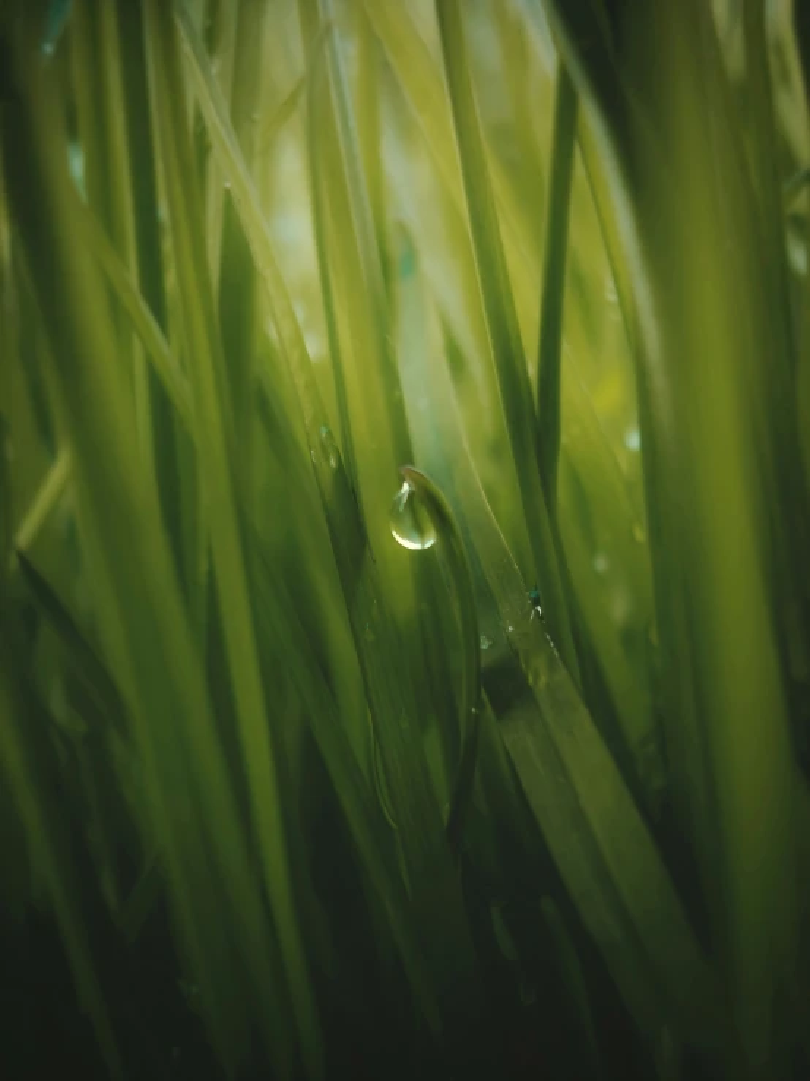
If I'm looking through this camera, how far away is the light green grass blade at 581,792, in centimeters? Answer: 3.9 centimeters
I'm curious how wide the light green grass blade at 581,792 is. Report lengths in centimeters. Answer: 0.5 centimeters
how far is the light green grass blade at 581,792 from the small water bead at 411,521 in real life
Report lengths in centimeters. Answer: 1.7 centimeters
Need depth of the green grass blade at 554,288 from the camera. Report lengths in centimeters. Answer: 4.3 centimeters
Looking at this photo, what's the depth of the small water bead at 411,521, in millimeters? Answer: 43 millimeters
